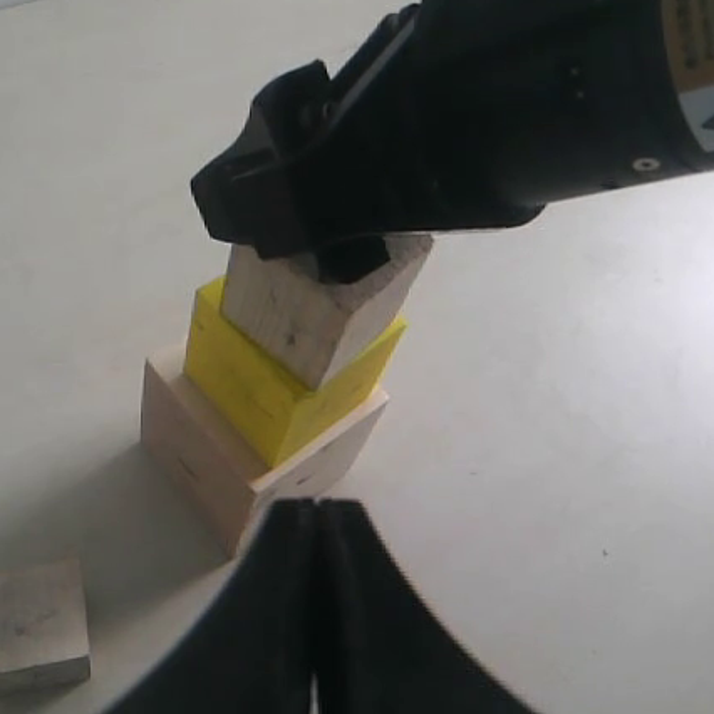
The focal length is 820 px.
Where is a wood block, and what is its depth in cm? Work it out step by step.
Pixel: (37, 647)
Edges: (25, 570), (42, 688)
Span in pixels = √((42 − 25)² + (688 − 570)²) = 119 px
Actual span ≈ 5.0 cm
Distance = focal length × actual span / span in pixels = 820 × 5.0 / 119 = 34.5 cm
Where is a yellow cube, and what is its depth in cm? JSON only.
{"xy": [269, 404], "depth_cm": 31.5}
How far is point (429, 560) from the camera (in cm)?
42.0
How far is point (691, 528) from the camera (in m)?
0.46
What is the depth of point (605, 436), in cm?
48.3
